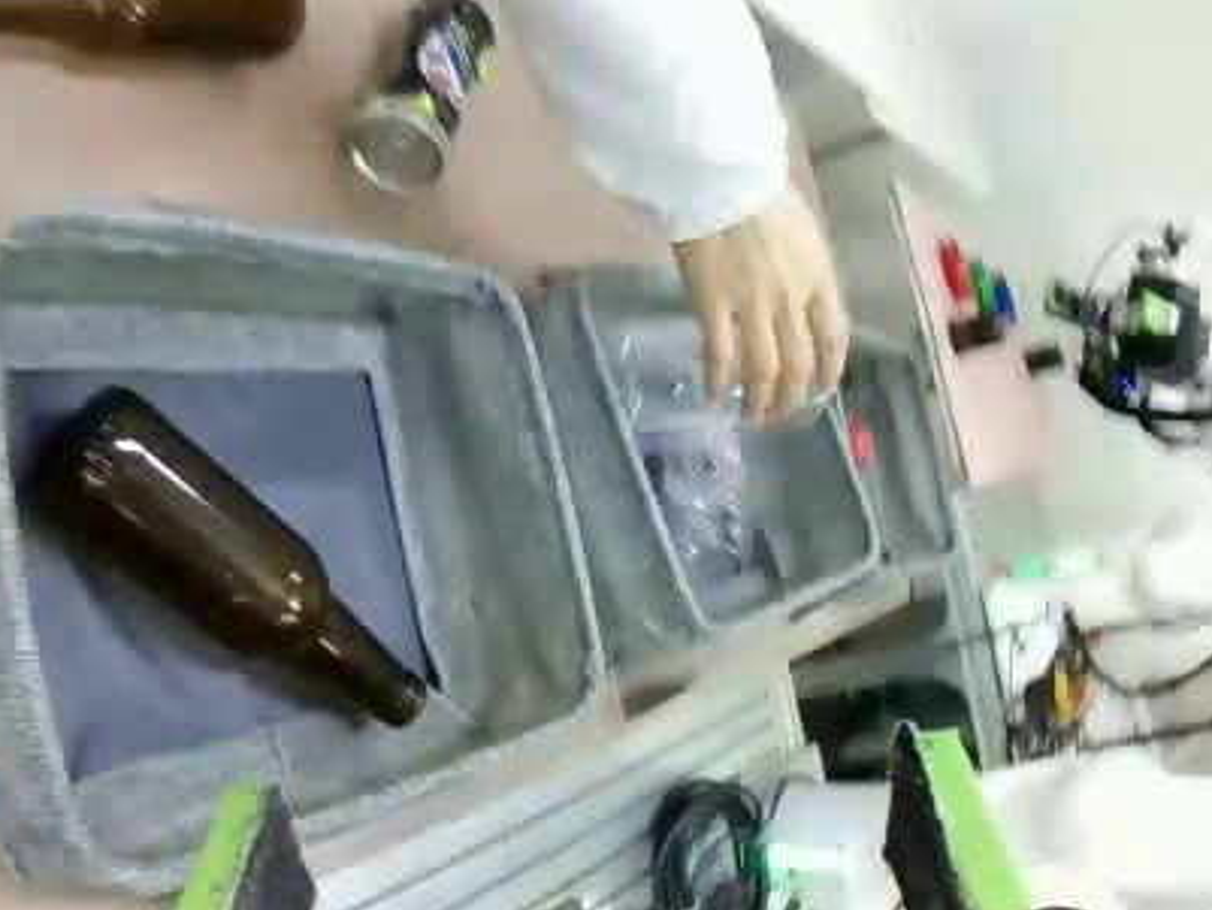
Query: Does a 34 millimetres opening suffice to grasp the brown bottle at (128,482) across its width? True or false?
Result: false
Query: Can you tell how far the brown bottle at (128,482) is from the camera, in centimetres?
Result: About 37.3 centimetres from the camera.
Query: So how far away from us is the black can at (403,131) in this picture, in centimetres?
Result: Estimated at 55.6 centimetres.
